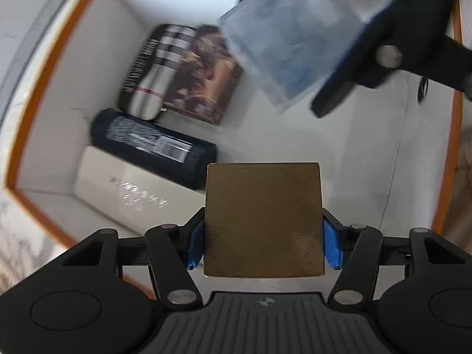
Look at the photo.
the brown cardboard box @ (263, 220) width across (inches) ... 2.1
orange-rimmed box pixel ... (43, 81)
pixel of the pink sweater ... Not in view.
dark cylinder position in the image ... (155, 144)
